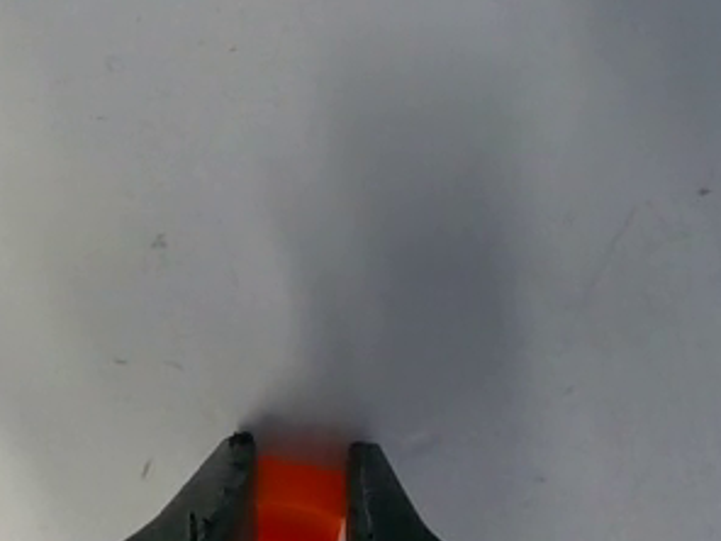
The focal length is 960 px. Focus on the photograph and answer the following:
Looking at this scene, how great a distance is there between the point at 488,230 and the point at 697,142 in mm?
29

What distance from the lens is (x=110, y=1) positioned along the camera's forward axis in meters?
0.120

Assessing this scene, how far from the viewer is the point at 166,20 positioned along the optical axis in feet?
0.395

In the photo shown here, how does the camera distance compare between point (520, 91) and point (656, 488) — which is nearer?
point (520, 91)

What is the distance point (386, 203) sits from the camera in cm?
12.9

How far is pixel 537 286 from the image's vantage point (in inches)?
5.25

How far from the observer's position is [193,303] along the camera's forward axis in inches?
5.40

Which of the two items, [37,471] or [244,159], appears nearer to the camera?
[244,159]

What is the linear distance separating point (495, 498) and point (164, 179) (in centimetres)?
7.1

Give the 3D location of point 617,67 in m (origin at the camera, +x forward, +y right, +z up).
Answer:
(0.120, 0.031, 0.025)

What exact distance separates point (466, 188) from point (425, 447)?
0.042 meters

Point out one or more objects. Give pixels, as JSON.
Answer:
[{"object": "orange lego", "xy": [298, 522]}]

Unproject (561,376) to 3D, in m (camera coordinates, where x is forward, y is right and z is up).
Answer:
(0.139, 0.029, -0.016)

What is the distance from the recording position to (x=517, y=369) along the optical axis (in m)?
0.139

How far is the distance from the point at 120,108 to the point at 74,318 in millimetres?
33

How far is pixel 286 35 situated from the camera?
0.120 meters

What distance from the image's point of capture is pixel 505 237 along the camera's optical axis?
130 millimetres
